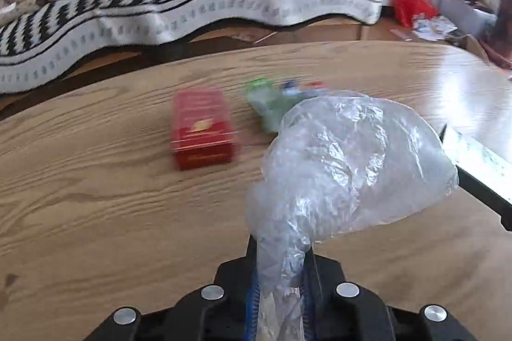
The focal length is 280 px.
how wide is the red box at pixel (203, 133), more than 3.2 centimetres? Yes.
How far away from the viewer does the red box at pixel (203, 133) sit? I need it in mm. I'd say 250 millimetres.
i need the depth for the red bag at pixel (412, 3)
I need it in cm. Roughly 179.8 centimetres from the viewpoint.
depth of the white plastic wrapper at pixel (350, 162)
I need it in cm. Roughly 9.9 centimetres from the viewpoint.
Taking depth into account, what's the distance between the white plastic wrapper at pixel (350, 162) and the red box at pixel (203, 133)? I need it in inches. I'd say 7.1 inches.
